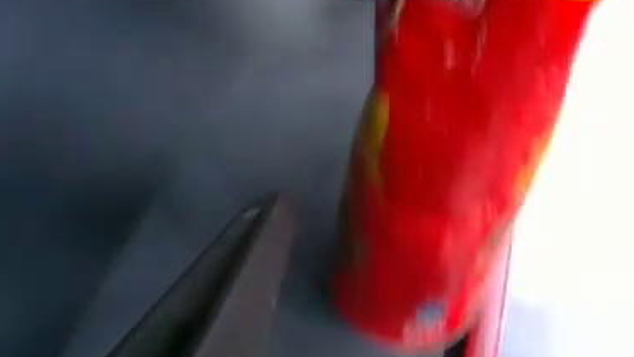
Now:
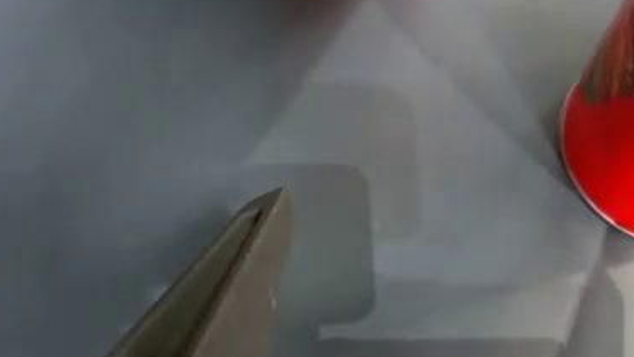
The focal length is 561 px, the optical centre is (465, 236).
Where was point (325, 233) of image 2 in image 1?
hidden
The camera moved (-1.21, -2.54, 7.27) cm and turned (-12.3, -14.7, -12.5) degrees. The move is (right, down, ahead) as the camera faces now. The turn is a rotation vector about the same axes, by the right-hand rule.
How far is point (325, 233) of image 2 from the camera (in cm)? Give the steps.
Same point in image 1: hidden, so can't triangulate
Depth by eye ~ 15.8 cm
